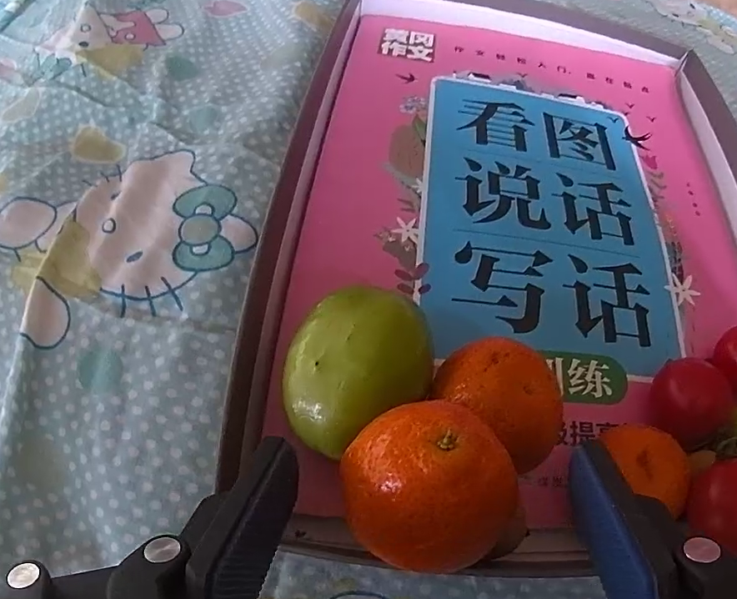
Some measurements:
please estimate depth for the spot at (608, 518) Measured from the camera, the spot at (608, 518) is 3.2 in away.
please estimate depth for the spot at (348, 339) Measured from the camera, the spot at (348, 339) is 5.5 in away.
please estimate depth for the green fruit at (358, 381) Measured from the camera, the green fruit at (358, 381) is 5.2 in away.
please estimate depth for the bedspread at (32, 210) Measured from the camera, the bedspread at (32, 210) is 7.9 in away.
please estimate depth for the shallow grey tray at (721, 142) Measured from the camera, the shallow grey tray at (721, 142) is 9.2 in away.
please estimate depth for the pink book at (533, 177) Measured from the camera, the pink book at (533, 177) is 8.8 in away.
